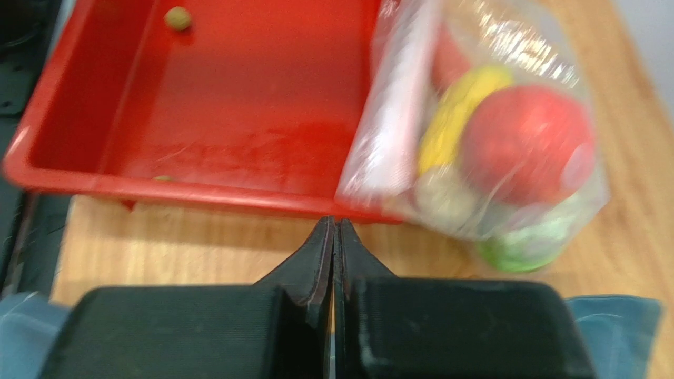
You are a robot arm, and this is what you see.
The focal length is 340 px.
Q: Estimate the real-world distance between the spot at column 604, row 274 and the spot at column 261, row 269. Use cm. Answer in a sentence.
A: From the spot at column 604, row 274 to the spot at column 261, row 269 it is 35.5 centimetres.
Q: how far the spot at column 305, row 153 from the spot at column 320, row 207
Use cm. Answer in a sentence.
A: Measured in 3D, the distance from the spot at column 305, row 153 to the spot at column 320, row 207 is 11.1 centimetres.
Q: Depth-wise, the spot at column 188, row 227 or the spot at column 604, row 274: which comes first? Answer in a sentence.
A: Between the spot at column 188, row 227 and the spot at column 604, row 274, the one closer to the camera is the spot at column 188, row 227.
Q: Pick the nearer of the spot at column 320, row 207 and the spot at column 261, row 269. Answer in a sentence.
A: Of the spot at column 320, row 207 and the spot at column 261, row 269, the shallower in depth is the spot at column 320, row 207.
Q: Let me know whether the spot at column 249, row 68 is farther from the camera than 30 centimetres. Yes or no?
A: Yes.
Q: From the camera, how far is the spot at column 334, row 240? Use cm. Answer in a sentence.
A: The z-distance from the camera to the spot at column 334, row 240 is 11.9 centimetres.
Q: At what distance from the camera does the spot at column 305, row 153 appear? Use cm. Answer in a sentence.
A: The spot at column 305, row 153 sits 34.6 centimetres from the camera.
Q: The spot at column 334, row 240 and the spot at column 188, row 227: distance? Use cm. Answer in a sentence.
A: As the crow flies, the spot at column 334, row 240 to the spot at column 188, row 227 is 22.8 centimetres.
